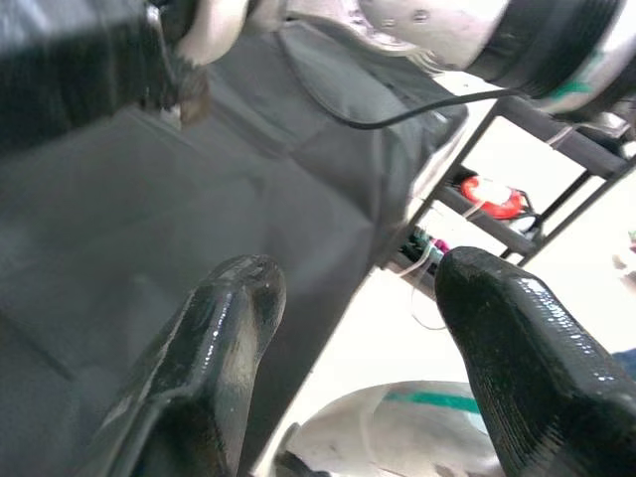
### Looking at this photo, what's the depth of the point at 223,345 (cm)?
Approx. 6 cm

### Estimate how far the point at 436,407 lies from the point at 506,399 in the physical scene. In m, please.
Approx. 0.25 m

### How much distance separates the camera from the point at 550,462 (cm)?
Approx. 6 cm

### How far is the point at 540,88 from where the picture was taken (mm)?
Approx. 172 mm

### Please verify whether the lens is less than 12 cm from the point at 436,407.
No

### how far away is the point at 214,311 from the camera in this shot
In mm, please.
Approx. 69 mm

